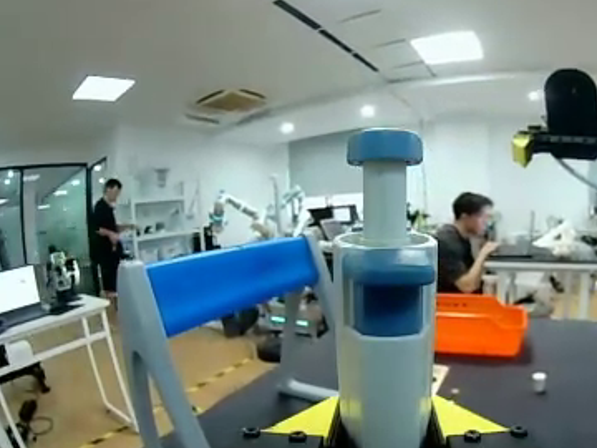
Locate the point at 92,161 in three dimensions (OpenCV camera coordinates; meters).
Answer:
(-3.424, -1.085, 4.994)

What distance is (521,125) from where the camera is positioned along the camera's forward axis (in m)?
4.455

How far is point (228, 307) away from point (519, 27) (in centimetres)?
322.9

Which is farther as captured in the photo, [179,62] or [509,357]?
[179,62]

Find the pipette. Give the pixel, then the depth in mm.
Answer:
[385,365], 82 mm

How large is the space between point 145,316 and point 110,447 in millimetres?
1845

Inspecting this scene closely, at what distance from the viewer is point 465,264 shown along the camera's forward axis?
6.282ft

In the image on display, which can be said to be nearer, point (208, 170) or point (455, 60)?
point (455, 60)

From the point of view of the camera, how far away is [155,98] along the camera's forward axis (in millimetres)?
3829

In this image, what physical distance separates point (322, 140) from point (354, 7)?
414.9cm

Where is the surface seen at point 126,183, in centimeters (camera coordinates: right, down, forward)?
(-240.2, -60.9, 446.0)

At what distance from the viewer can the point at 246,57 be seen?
10.346 feet

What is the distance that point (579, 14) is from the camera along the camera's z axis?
5.769 feet

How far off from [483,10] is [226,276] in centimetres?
288.7

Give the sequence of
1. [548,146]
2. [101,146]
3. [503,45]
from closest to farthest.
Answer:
[548,146] → [503,45] → [101,146]

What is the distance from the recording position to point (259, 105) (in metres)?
4.648

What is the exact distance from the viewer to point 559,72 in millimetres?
293

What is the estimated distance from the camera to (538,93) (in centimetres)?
356.2
